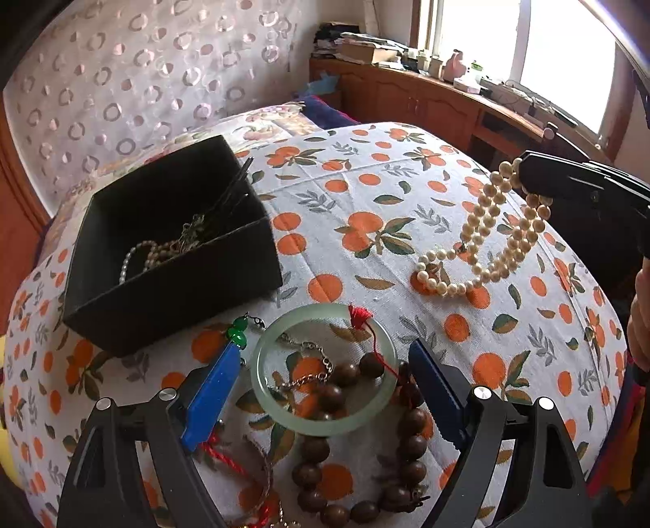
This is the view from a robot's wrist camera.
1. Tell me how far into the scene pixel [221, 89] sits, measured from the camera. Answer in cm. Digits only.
137.7
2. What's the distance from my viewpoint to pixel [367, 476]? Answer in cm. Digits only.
9.1
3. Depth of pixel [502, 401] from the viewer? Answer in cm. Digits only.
5.8
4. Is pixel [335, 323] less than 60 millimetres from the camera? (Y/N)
N
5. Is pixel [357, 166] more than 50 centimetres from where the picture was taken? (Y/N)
N
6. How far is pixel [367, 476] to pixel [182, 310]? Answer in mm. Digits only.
129
